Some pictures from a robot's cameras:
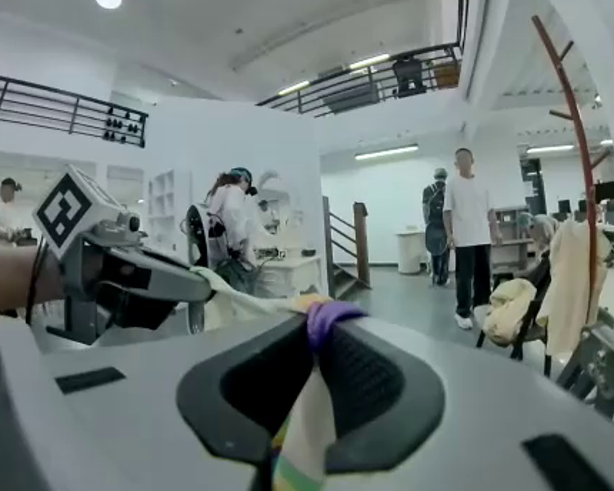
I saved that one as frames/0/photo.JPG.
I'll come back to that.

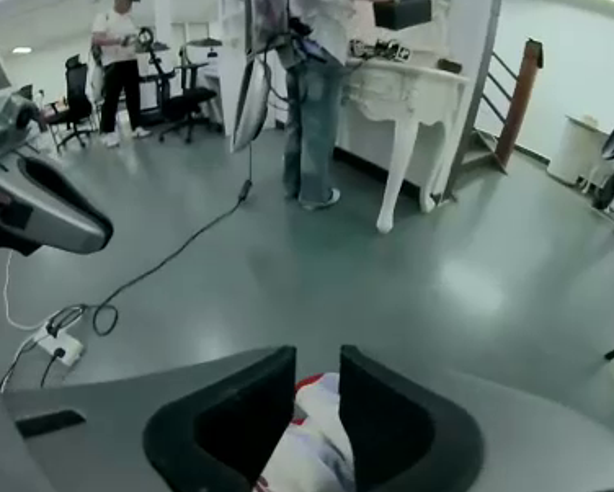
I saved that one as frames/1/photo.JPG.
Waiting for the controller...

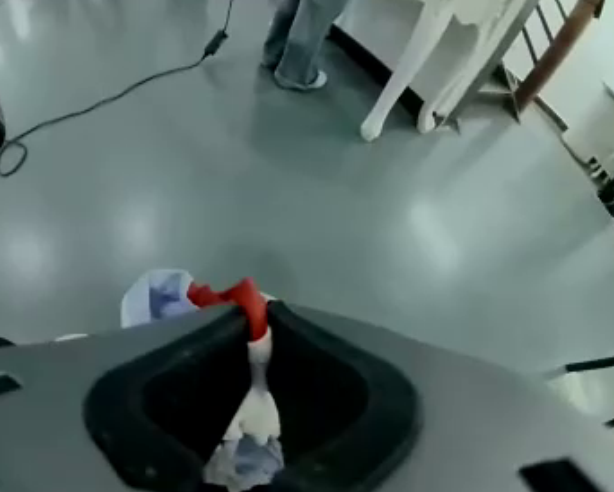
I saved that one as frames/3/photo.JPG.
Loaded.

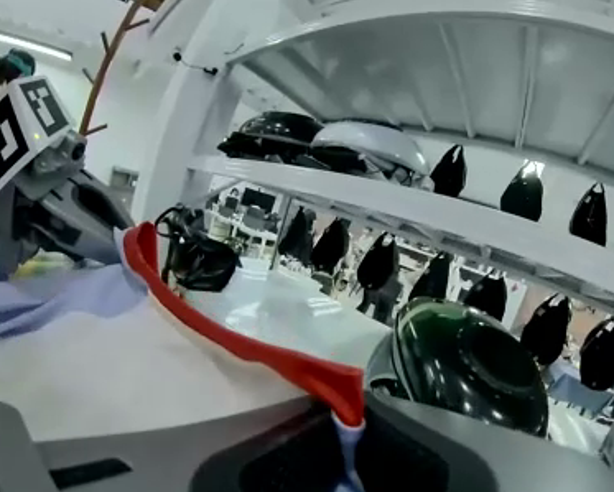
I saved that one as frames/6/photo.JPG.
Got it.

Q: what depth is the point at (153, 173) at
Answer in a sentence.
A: The point at (153, 173) is at a depth of 0.89 metres.
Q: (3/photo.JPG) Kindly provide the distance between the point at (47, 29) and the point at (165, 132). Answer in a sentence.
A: A string stretched from the point at (47, 29) to the point at (165, 132) would measure 1.14 metres.
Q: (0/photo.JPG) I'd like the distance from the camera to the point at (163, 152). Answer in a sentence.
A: The z-distance from the camera to the point at (163, 152) is 2.81 metres.
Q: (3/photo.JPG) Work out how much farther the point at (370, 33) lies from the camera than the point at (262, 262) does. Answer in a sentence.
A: How much farther the point at (370, 33) is than the point at (262, 262) from the camera: 0.51 metres.
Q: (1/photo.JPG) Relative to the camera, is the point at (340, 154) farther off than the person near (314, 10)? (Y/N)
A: Y
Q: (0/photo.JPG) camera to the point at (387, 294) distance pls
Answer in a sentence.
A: Seen from the camera, the point at (387, 294) lies at a depth of 2.72 metres.
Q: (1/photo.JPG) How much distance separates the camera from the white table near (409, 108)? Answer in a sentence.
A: As far as I can tell, the white table near (409, 108) is 0.80 metres from the camera.
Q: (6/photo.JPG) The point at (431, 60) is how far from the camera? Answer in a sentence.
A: The depth of the point at (431, 60) is 0.52 metres.
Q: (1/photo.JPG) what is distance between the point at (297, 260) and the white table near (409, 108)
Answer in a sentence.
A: From the point at (297, 260) to the white table near (409, 108) it is 0.74 metres.
